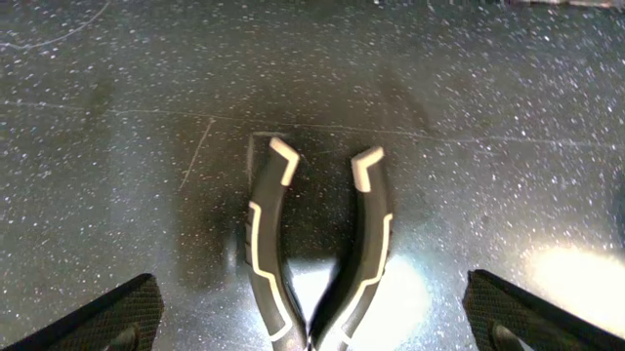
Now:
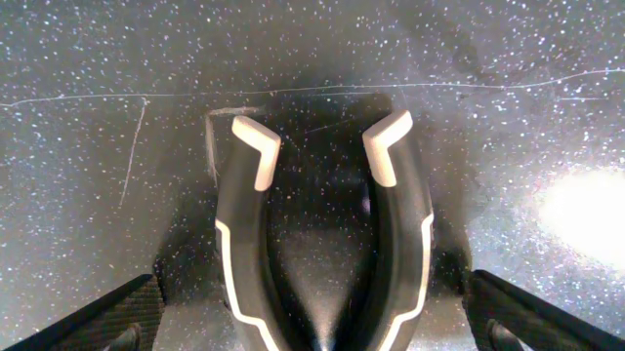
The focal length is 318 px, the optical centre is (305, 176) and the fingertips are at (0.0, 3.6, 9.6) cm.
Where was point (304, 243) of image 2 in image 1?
[304, 229]
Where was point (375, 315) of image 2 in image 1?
[349, 280]
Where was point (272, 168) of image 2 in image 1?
[293, 172]
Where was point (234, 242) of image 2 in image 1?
[263, 217]
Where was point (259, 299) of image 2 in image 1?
[272, 260]
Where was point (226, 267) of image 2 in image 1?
[253, 234]
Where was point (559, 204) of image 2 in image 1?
[476, 221]
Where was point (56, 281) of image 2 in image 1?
[121, 239]
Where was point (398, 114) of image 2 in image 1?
[375, 148]
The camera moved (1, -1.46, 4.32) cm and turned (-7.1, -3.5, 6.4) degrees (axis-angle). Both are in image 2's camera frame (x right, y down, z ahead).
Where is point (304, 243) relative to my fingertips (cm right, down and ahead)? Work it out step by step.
Same point in image 1: (304, 229)
Lens distortion: small
With the camera's turn undone = (304, 229) rotated by (7.1, 3.5, -6.4) degrees = (327, 188)
Shift in y = 188 - 243 = -55 px
Pixels from centre = 188 - 176 = 12 px
Depth = (focal length * move down - pixels from centre * move ahead) / shift = (318 * (-1.46) - 12 * 4.32) / (-55) = (-464.28 - 51.84) / (-55) = -516.12 / (-55) = 9.4 cm
Right of the camera = (x - centre x) * depth / focal length = (304 - 305) * 9.4 / 318 = 0.0 cm
Down from the camera = (y - centre y) * depth / focal length = (243 - 176) * 9.4 / 318 = 2.0 cm
From the fingertips = (right, down, depth) - fingertips = (0.0, 2.0, 9.4) - (0.0, 3.6, 9.6) = (0.0, -1.6, -0.2) cm
Between the fingers? maybe
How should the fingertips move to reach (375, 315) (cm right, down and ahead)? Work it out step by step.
Same point in image 1: (349, 280)
Lens distortion: small
With the camera's turn undone = (349, 280) rotated by (7.1, 3.5, -6.4) degrees = (376, 232)
Shift in y = 232 - 315 = -83 px
Pixels from centre = 232 - 176 = 56 px
Depth = (focal length * move down - pixels from centre * move ahead) / shift = (318 * (-1.46) - 56 * 4.32) / (-83) = (-464.28 - 241.92) / (-83) = -706.2 / (-83) = 8.5 cm
Right of the camera = (x - centre x) * depth / focal length = (375 - 305) * 8.5 / 318 = 1.9 cm
Down from the camera = (y - centre y) * depth / focal length = (315 - 176) * 8.5 / 318 = 3.7 cm
From the fingertips = (right, down, depth) - fingertips = (1.9, 3.7, 8.5) - (0.0, 3.6, 9.6) = (1.9, 0.1, -1.1) cm
Between the fingers? yes
